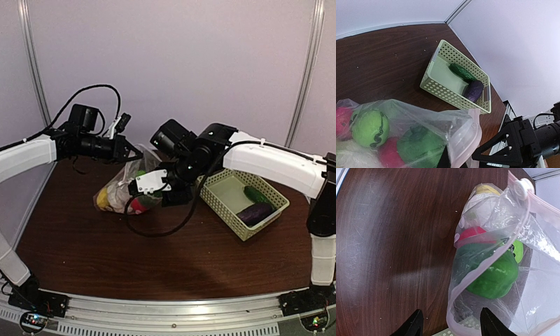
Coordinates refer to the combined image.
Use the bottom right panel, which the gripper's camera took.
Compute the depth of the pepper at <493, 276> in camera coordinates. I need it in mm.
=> roughly 133mm
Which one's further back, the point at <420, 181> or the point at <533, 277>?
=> the point at <533, 277>
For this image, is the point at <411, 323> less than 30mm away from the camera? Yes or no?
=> no
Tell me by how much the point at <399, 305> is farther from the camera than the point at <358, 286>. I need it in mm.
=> roughly 43mm
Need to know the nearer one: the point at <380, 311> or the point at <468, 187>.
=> the point at <380, 311>
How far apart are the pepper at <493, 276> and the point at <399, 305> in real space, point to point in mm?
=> roughly 221mm
